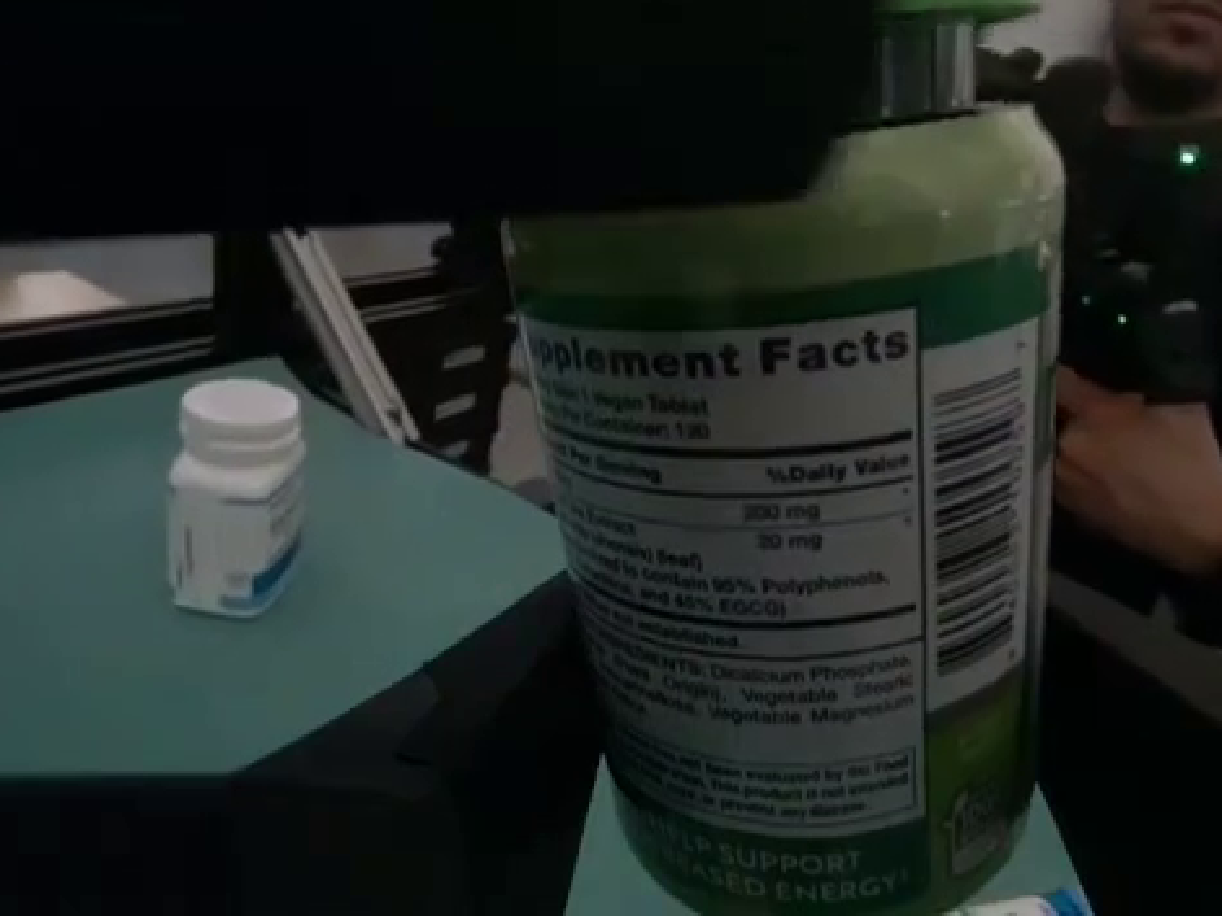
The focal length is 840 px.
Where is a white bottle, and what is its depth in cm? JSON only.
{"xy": [237, 473], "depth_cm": 30.2}
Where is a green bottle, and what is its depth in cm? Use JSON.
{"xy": [790, 349], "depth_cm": 6.0}
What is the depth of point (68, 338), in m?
0.443
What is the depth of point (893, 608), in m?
0.068
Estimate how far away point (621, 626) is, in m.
0.075
